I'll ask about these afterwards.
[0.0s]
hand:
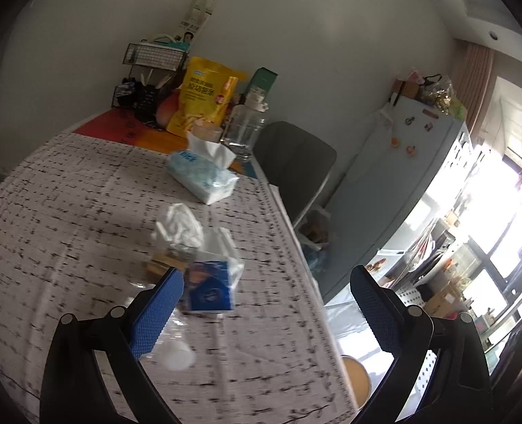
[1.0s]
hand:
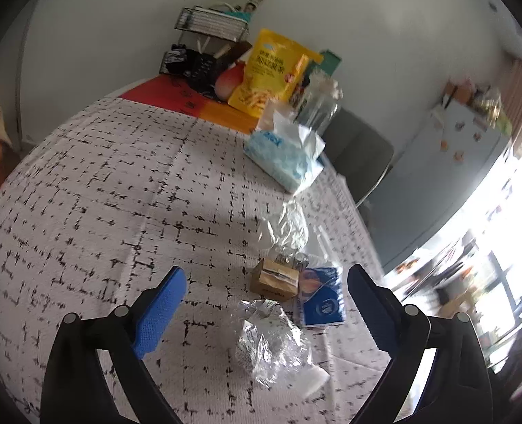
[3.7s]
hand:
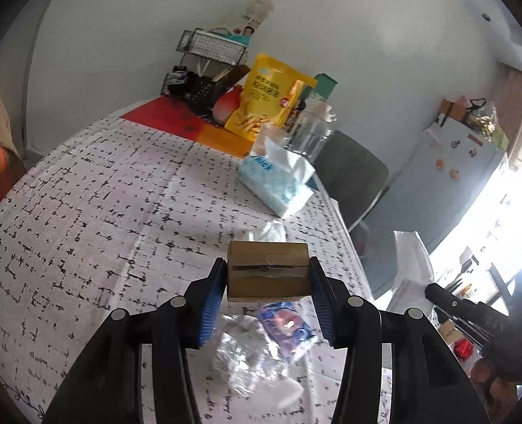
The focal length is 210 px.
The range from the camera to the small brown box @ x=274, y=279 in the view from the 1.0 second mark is 214 mm.
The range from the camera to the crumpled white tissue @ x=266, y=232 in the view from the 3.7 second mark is 276 mm.
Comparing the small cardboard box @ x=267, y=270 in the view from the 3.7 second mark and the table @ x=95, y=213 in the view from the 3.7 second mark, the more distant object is the table.
